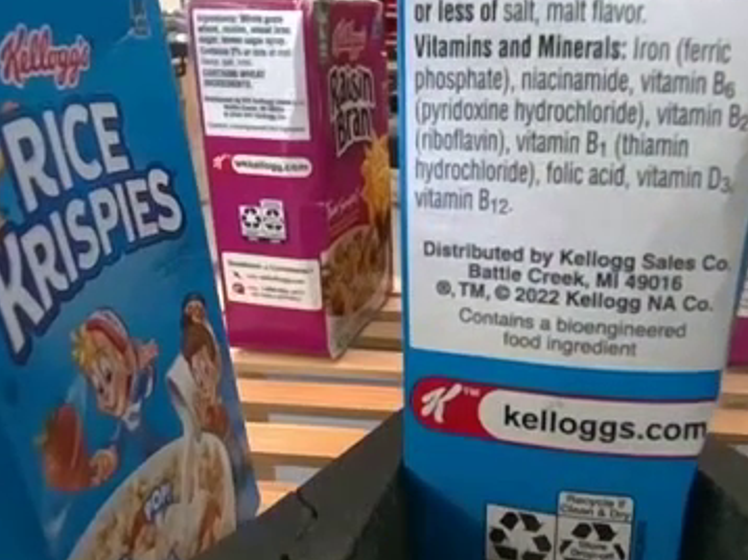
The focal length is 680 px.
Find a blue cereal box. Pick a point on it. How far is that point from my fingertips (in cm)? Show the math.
Where the fingertips would meet: pixel (532, 436), depth ≈ 11.0 cm
Blue cereal box: pixel (600, 291), depth ≈ 6.7 cm
Forward = object depth - fingertip depth = 6.7 - 11.0 = -4.3 cm
Right of the fingertips ≈ 0.3 cm
Down from the fingertips ≈ -2.2 cm
Distance = √(forward² + right² + down²) = √((-4.3)² + 0.3² + (-2.2)²) = 4.8 cm
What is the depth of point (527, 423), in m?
0.073
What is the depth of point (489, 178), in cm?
6.5
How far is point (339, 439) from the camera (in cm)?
19.6
